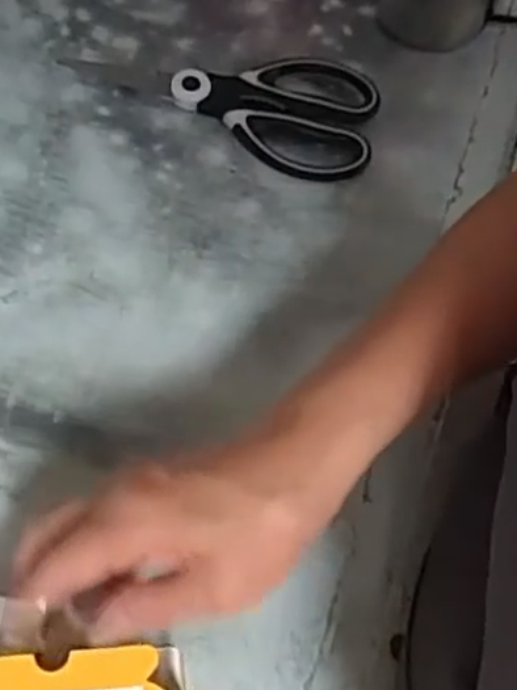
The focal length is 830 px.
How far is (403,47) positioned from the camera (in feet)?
1.781

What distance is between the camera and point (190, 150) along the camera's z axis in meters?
0.490

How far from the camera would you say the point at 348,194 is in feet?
1.604

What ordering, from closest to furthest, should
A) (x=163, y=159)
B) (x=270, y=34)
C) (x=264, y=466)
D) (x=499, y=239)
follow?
(x=264, y=466) < (x=499, y=239) < (x=163, y=159) < (x=270, y=34)

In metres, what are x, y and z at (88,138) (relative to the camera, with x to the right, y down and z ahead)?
(-0.102, -0.125, 0.486)

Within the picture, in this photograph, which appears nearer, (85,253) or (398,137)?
(85,253)

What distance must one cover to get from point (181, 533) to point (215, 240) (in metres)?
0.198

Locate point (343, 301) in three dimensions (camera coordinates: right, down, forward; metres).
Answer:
(0.045, -0.025, 0.458)

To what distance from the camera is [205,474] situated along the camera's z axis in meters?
0.325

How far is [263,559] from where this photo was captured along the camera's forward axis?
0.326 m

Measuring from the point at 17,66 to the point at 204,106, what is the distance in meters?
0.122

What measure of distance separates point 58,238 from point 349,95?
0.202m

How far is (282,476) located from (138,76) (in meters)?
0.292

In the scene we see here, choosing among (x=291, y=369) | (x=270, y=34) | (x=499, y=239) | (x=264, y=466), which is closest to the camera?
(x=264, y=466)

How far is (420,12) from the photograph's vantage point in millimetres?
547

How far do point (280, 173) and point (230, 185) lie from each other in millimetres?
30

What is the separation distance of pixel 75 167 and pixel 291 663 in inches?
11.28

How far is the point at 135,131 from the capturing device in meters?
0.489

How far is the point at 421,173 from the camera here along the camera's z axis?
506 mm

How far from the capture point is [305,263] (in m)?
0.468

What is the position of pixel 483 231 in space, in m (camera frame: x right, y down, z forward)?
(0.100, -0.052, 0.386)

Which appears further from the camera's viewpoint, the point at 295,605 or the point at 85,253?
the point at 85,253
